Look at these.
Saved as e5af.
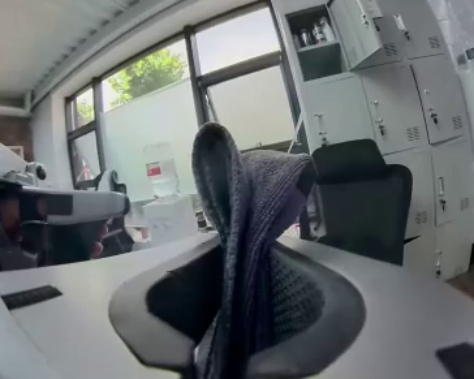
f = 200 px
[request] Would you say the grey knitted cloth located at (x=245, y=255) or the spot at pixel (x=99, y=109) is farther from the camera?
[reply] the spot at pixel (x=99, y=109)
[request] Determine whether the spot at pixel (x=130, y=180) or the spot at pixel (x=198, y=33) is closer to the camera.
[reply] the spot at pixel (x=198, y=33)
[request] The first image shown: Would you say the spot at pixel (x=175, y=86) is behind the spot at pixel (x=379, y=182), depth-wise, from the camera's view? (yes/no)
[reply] yes
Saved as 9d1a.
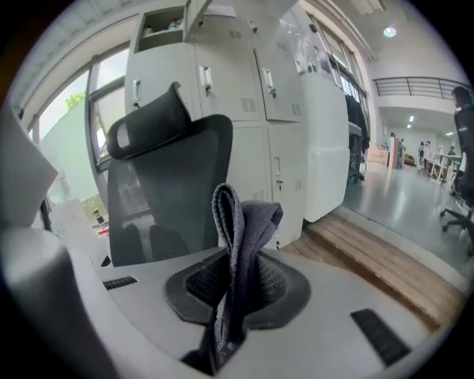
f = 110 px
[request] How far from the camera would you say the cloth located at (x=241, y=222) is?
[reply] 0.09 meters
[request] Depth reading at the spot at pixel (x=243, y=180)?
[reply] 0.53 meters
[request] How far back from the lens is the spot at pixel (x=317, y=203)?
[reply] 0.72 meters
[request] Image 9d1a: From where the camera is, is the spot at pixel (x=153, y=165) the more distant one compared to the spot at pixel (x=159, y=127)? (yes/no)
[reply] yes
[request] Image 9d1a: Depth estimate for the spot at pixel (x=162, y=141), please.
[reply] 0.27 meters
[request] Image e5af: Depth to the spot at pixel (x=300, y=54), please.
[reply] 0.91 meters
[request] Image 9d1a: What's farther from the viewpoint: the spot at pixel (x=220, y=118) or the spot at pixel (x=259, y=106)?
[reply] the spot at pixel (x=259, y=106)
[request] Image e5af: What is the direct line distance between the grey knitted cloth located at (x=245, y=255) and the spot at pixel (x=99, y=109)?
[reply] 3.25 meters
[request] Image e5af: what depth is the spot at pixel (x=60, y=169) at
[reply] 2.66 meters
